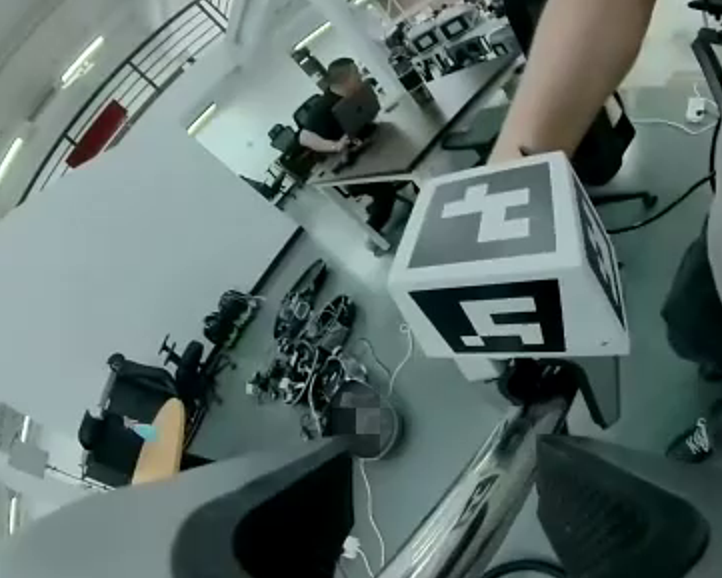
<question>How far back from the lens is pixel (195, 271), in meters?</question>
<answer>Maybe 3.503 m.</answer>
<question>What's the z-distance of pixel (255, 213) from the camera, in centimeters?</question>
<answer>377.3 cm, roughly.</answer>
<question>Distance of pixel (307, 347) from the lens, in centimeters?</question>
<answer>Roughly 202.7 cm from the viewpoint.</answer>
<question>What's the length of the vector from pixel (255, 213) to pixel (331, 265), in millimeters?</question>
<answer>Somewhere around 1565 mm.</answer>
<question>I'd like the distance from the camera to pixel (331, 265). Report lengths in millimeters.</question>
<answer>I'd estimate 2851 mm.</answer>
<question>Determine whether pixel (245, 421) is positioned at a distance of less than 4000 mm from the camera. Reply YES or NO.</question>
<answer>YES</answer>
